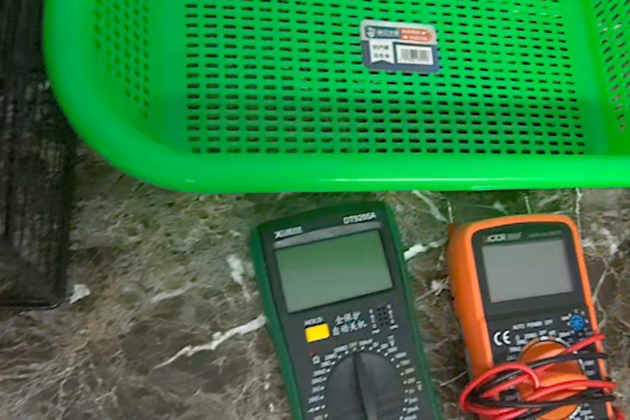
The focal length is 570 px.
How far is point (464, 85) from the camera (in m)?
0.399
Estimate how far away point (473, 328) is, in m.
0.328
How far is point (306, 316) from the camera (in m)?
0.314
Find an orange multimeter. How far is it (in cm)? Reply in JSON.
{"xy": [540, 391], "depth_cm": 31.0}
